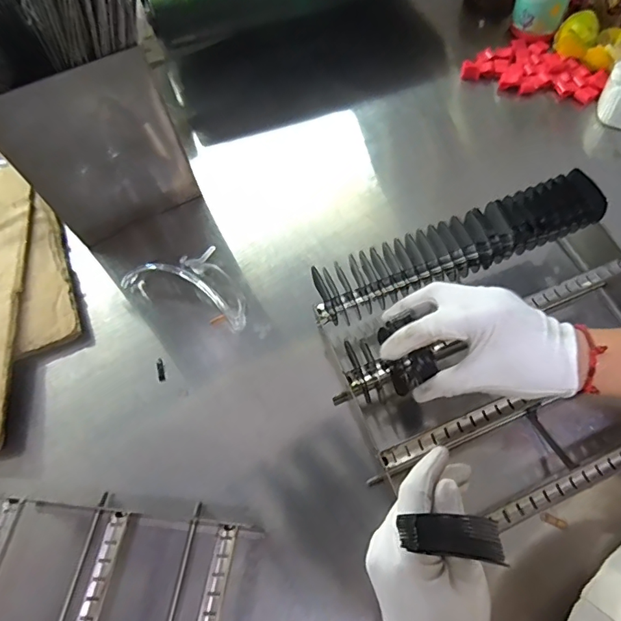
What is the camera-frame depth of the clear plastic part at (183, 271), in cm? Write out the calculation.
Edge pixels: (121, 278), (246, 324)
Real size parallel to the image plane ≈ 14.5 cm
Size in pixels = sqrt((246 - 121)^2 + (324 - 278)^2) = 133 px
Focal length ≈ 470 px
Distance from the camera = focal length * real size / size in pixels = 470 * 14.5 / 133 = 51.2 cm
